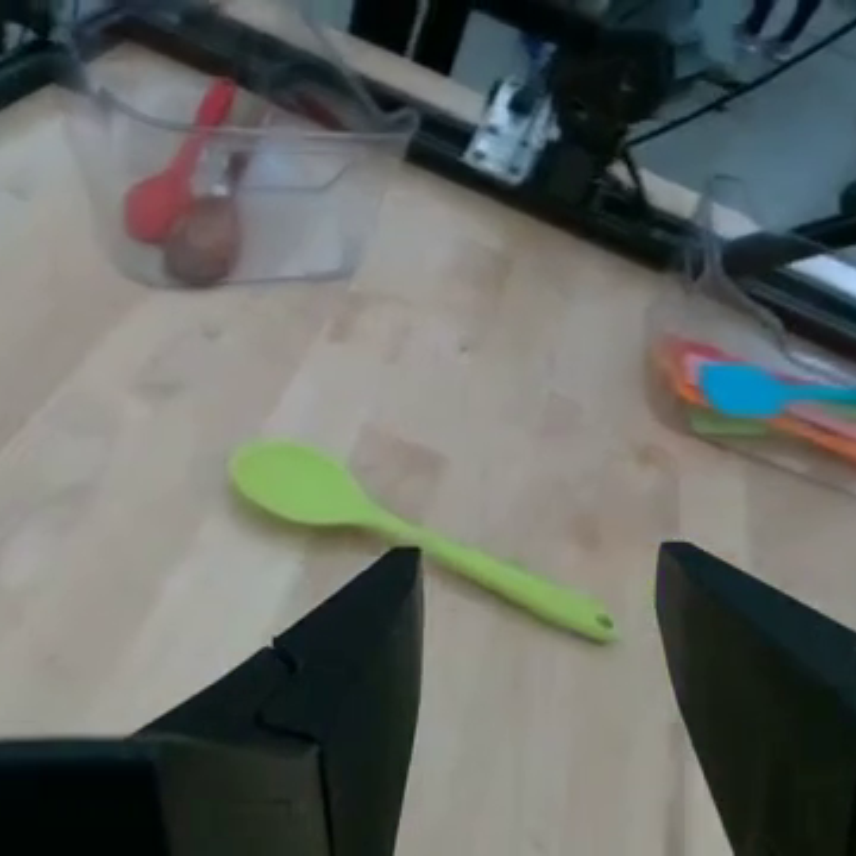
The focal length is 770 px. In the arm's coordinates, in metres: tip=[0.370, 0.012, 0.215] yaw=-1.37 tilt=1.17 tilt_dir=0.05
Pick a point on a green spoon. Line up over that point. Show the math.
Green spoon: at (291, 476)
Going straight down, the gripper lands: below the image
Gap right in the image: about -0.026 m
Gap up in the image: about 0.181 m
Image right, in the arm's axes = (cos(yaw), sin(yaw)) = (cos(-1.37), sin(-1.37)) = (0.199, -0.980)
Image up, in the arm's axes = (-sin(yaw), cos(yaw)) = (0.980, 0.199)
Move = gap right * image right + gap up * image up = -0.026 * (0.199, -0.980) + 0.181 * (0.980, 0.199) = (0.172, 0.061) m
New position = tip + move = (0.370, 0.012) + (0.172, 0.061) = (0.542, 0.073) m
Distance to move = sqrt(0.172^2 + 0.061^2) = 0.182 m
Lined up before the move (within 0.02 m)? 0.182 >= 0.02, so no
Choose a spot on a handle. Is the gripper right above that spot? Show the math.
Handle: at (564, 607)
Going straight down, the gripper lands: below the image
Gap right in the image: about 0.111 m
Gap up in the image: about 0.141 m
Image right, in the arm's axes = (cos(yaw), sin(yaw)) = (cos(-1.37), sin(-1.37)) = (0.199, -0.980)
Image up, in the arm's axes = (-sin(yaw), cos(yaw)) = (0.980, 0.199)
Move = gap right * image right + gap up * image up = 0.111 * (0.199, -0.980) + 0.141 * (0.980, 0.199) = (0.160, -0.081) m
New position = tip + move = (0.370, 0.012) + (0.160, -0.081) = (0.530, -0.069) m
Distance to move = sqrt(0.160^2 + (-0.081)^2) = 0.179 m
Lined up (within 0.02 m)? 0.179 >= 0.02, so no
